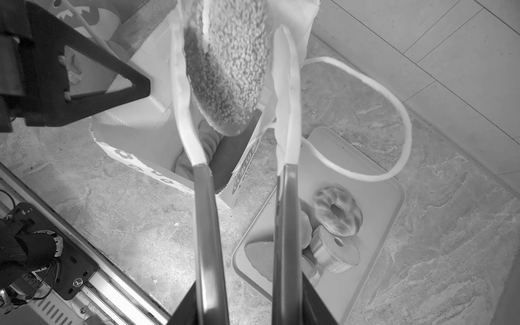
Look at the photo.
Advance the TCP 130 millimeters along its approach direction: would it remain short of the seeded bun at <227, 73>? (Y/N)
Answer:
N.
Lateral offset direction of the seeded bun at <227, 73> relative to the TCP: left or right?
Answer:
In the photo, the seeded bun at <227, 73> is found to the left of the gripper.
